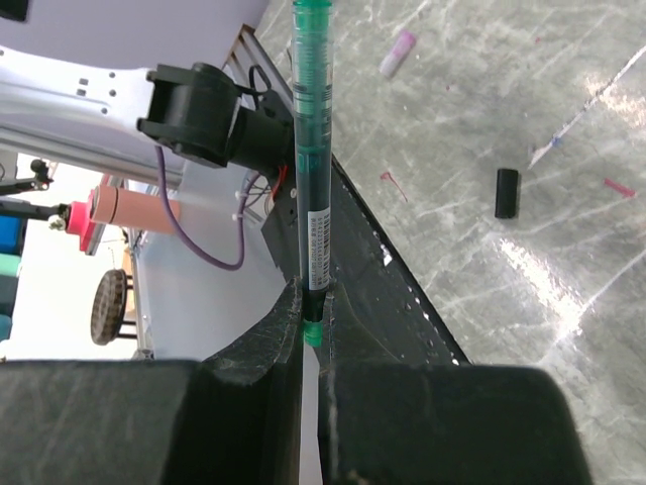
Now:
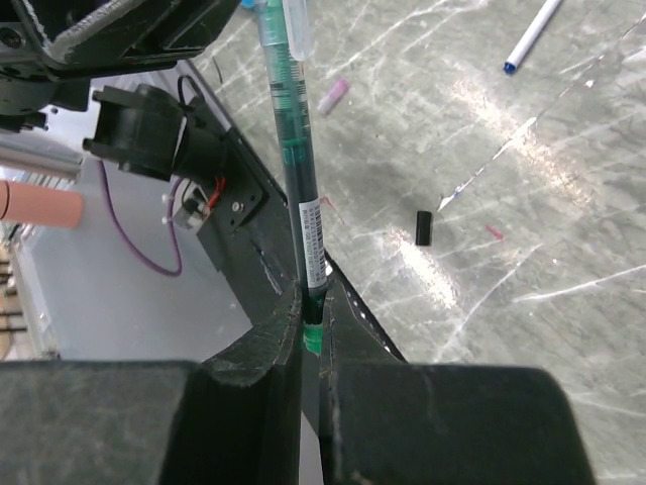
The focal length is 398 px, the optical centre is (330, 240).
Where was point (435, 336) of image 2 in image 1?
[525, 348]
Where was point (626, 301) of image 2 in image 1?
out of view
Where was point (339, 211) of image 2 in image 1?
[402, 187]
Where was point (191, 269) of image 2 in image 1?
[254, 267]
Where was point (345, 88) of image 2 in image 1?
[412, 42]
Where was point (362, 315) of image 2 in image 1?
[426, 316]
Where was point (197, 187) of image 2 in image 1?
[264, 180]
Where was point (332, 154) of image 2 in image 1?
[396, 120]
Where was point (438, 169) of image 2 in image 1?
[528, 112]
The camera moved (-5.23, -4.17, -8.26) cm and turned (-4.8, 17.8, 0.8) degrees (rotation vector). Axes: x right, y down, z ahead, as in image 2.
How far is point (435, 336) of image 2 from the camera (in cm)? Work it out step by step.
Same point in image 1: (525, 348)
Lens distortion: small
Without the rotation = (525, 348) rotated by (4.8, -17.8, -0.8) degrees = (387, 303)
Disparity in x = 387 − 435 = -48 px
Pixels from centre = 387 − 330 = 57 px
Depth = (focal length × move right − pixels from centre × move ahead) / disparity = (398 × (-5.23) − 57 × (-8.26)) / (-48) = (-2081.54 − (-470.82)) / (-48) = -1610.72 / (-48) = 33.6 cm
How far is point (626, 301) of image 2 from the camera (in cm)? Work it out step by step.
Same point in image 1: out of view, so can't triangulate
Estimated depth ≈ 27.2 cm
